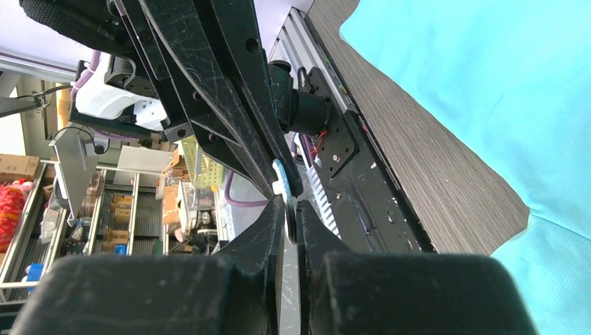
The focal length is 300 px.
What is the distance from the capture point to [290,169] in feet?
0.51

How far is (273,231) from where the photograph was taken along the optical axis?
3.87 inches

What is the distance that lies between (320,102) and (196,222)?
8.892ft

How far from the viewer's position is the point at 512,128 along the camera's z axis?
0.24m

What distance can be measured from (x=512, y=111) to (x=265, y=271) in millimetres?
261

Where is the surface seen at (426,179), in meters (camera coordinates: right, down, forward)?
(0.133, 0.011, 0.309)

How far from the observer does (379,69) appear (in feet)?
1.24

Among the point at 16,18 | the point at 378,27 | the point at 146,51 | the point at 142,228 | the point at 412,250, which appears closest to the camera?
the point at 146,51

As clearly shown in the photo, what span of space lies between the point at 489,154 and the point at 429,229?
0.301 ft

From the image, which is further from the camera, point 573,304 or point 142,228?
point 142,228

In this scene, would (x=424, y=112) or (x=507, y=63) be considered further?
(x=424, y=112)

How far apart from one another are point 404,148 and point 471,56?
0.11 metres

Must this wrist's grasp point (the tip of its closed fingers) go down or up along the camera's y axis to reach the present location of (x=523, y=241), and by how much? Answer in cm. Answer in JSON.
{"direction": "down", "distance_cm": 3.4}

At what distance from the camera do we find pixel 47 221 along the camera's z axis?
329.6cm

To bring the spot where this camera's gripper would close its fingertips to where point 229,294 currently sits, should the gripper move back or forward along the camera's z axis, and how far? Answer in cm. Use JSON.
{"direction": "back", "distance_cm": 10.9}

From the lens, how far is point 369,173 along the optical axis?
381 mm

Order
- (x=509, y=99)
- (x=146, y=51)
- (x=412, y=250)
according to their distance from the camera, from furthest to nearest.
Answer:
(x=412, y=250) > (x=509, y=99) > (x=146, y=51)

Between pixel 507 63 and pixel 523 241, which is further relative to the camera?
pixel 507 63

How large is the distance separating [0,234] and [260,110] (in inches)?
165.45

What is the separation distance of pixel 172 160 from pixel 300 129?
3.97 meters

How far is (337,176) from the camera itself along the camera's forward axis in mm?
433

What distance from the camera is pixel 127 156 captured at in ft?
13.28

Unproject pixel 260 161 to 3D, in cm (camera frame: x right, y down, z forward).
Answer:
(-1.9, -0.4, 15.2)

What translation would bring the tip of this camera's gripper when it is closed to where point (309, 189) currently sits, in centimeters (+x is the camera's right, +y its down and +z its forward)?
(2.2, 1.7, 34.4)

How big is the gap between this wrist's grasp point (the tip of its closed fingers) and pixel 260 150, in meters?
0.03

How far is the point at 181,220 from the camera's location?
304.3 centimetres

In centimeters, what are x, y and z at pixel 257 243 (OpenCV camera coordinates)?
(-1.1, 2.1, 8.6)
